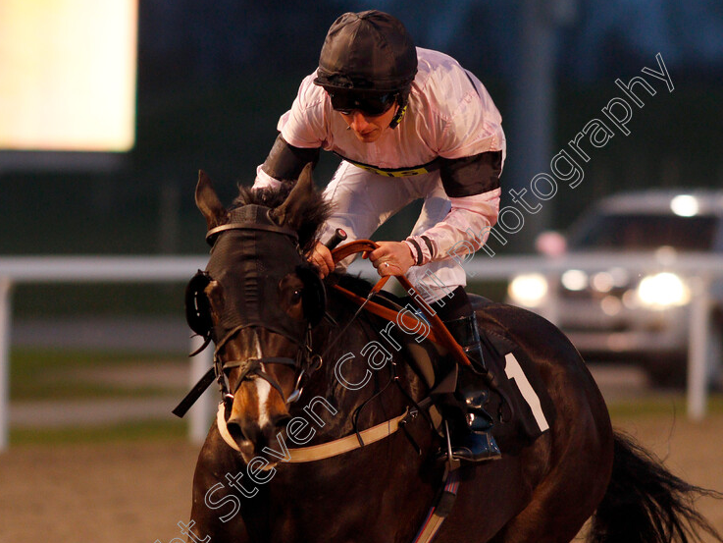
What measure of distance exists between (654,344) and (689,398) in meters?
0.70

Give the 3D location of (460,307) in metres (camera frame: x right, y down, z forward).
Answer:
(0.27, 0.10, 6.45)

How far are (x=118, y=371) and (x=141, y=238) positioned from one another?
32254 millimetres

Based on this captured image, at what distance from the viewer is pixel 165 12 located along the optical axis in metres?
78.5

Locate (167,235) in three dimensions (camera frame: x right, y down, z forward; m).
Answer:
(-3.63, -0.68, 44.11)

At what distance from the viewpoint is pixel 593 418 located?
298 inches

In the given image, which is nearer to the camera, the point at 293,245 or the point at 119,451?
the point at 293,245

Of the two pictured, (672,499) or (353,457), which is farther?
(672,499)

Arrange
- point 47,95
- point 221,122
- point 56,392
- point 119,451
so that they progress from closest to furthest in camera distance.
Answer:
point 119,451 < point 56,392 < point 47,95 < point 221,122

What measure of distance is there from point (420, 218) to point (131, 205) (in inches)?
2009

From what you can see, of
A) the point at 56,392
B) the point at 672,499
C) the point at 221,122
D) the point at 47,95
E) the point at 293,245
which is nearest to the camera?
the point at 293,245

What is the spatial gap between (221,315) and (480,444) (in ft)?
4.35

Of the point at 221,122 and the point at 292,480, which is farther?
the point at 221,122

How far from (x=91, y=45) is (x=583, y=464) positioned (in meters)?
14.4

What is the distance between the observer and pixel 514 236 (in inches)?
1204

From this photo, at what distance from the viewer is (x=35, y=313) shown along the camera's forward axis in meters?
20.6

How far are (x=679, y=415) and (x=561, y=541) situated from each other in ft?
32.8

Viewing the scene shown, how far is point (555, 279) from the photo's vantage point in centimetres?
1688

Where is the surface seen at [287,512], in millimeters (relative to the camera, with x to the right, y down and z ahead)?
(-166, 542, 5315)

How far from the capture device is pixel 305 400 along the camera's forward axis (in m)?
5.40

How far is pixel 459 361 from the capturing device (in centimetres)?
629

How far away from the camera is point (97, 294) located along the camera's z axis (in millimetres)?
21785

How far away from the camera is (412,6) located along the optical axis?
47854 millimetres
